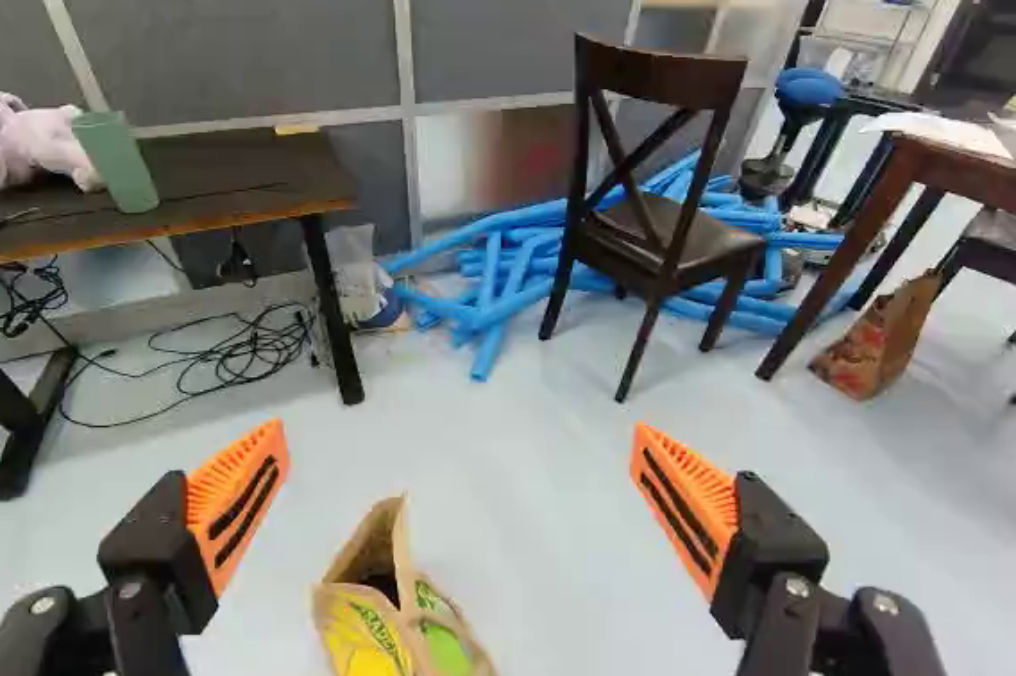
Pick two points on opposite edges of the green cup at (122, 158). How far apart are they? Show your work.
Real size ≈ 8.1 cm
Edges: (99, 170), (139, 150)
Size in pixels = √((139 - 99)² + (170 - 150)²) = 45 px
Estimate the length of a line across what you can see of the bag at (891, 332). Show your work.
Real size ≈ 43.1 cm
Edges: (836, 387), (938, 287)
Size in pixels = √((938 - 836)² + (387 - 287)²) = 143 px
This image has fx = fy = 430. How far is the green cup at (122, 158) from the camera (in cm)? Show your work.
Distance from the camera = focal length · real size / size in pixels = 430 · 8.1 / 45 = 77.4 cm
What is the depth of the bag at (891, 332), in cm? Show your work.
Distance from the camera = focal length · real size / size in pixels = 430 · 43.1 / 143 = 129.6 cm
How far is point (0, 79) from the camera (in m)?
1.059
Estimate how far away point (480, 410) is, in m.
1.304
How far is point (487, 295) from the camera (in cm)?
152.0
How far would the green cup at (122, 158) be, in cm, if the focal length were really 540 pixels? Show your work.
Distance from the camera = focal length · real size / size in pixels = 540 · 8.1 / 45 = 97.2 cm
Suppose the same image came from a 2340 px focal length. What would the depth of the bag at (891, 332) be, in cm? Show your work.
Distance from the camera = focal length · real size / size in pixels = 2340 · 43.1 / 143 = 705.3 cm
